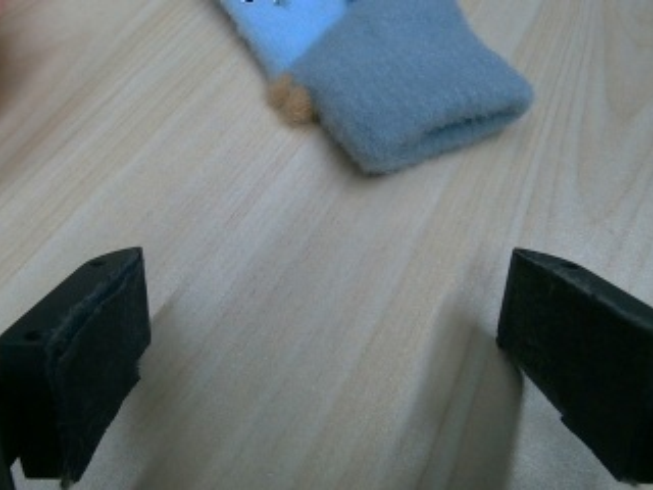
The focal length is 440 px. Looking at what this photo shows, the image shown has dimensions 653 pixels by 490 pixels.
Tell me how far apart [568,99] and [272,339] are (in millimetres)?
121

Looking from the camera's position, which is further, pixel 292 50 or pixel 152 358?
pixel 292 50

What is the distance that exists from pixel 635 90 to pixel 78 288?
0.563 feet

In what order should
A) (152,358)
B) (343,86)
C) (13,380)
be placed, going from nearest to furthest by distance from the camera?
1. (13,380)
2. (152,358)
3. (343,86)

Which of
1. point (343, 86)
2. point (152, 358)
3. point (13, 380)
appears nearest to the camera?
point (13, 380)

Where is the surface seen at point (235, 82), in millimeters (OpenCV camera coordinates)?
(-29, -52, 140)

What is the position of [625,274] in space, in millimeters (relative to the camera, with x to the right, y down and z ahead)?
(75, 8, 119)

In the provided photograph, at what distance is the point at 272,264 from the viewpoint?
0.112 m

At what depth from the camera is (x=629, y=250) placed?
123mm

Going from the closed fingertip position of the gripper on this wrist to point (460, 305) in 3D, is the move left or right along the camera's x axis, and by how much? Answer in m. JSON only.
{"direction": "right", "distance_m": 0.033}

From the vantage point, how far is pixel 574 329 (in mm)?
77

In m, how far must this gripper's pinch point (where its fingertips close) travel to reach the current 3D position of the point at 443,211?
0.038

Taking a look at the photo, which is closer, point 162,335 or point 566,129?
point 162,335

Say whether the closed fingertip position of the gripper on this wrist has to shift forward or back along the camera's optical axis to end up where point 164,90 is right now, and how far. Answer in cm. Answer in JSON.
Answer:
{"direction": "forward", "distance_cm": 2.2}

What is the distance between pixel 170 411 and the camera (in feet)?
0.306

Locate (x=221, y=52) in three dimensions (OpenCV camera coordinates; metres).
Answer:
(-0.036, -0.065, 0.146)

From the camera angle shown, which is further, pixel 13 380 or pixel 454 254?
pixel 454 254

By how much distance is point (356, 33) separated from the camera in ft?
0.444

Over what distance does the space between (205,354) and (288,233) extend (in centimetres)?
3.7

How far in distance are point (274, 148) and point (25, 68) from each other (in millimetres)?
89

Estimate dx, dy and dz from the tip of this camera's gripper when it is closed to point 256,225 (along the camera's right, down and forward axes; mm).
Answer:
(-18, -13, 3)

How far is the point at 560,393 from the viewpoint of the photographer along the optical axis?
0.081m

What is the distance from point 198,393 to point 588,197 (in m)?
0.116

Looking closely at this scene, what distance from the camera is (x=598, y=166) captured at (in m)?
0.135

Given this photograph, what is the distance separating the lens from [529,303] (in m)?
0.087

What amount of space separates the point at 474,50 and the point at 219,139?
3.07 inches

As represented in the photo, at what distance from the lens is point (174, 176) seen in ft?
0.399
